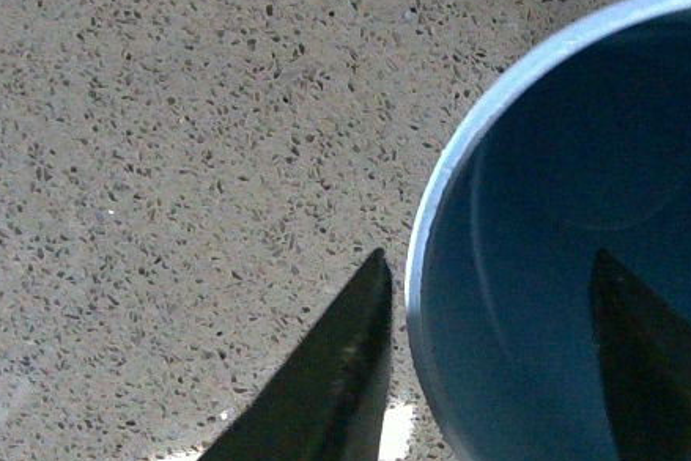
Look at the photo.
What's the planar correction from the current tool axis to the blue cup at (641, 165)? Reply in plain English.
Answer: The sideways and vertical offset from the gripper's axis to the blue cup at (641, 165) is 52 mm to the right and 24 mm down.
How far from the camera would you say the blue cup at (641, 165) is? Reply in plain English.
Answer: In camera coordinates, the blue cup at (641, 165) has a depth of 174 mm.
